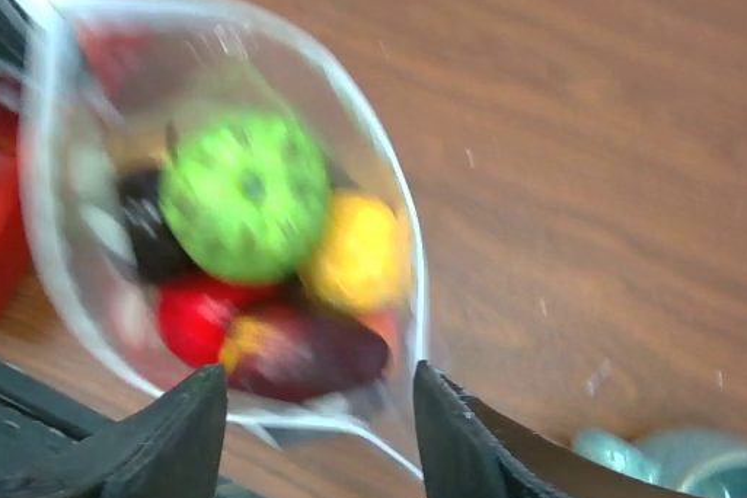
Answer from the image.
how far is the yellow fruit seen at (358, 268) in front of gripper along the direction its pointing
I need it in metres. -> 0.107 metres
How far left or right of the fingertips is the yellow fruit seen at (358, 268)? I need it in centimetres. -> Right by 1.8 centimetres
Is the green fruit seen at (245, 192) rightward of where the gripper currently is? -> Nope
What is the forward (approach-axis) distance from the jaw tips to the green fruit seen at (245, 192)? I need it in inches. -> 4.1 inches
